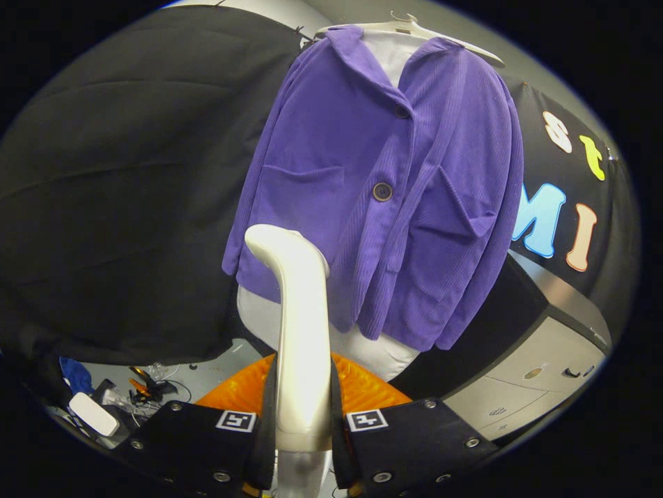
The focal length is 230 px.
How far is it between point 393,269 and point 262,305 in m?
0.212

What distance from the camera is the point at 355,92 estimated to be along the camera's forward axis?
21.5 centimetres

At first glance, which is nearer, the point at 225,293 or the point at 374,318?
the point at 374,318

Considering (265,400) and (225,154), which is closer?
(265,400)

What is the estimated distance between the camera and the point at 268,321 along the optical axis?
33.5 centimetres

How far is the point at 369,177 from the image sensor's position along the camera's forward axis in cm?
23.8

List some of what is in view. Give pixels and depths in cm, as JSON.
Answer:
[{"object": "garment steamer", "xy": [299, 325], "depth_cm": 11.8}]

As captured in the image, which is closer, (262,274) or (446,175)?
(446,175)

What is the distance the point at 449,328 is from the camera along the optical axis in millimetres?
264

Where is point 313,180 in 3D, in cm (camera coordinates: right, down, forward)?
(-2.0, -9.6, 27.0)

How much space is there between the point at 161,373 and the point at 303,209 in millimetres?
1462

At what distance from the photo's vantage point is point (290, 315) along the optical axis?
0.124 metres

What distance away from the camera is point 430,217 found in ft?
0.732

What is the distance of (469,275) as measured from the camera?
0.234 m

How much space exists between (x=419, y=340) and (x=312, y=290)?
0.631 ft

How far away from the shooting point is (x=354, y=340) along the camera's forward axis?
274 mm

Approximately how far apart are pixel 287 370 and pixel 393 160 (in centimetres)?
23.5

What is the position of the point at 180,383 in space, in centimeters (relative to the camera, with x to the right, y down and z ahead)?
(-86.0, 91.3, 89.5)
